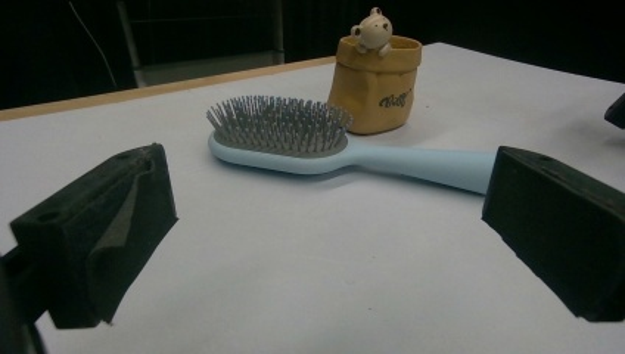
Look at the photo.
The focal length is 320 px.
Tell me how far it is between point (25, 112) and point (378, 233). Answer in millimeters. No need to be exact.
I get 413 mm.

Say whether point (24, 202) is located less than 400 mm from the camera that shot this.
yes

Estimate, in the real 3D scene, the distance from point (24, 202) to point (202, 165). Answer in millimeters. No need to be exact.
About 116 mm apart.

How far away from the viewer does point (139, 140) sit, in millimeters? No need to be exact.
It's roughly 285 mm from the lens.

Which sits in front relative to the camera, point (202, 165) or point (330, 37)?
Point (202, 165).

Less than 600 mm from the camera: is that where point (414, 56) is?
yes

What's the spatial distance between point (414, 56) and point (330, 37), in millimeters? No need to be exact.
About 1721 mm, straight-line.

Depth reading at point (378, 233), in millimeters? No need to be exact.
The depth is 197 mm.

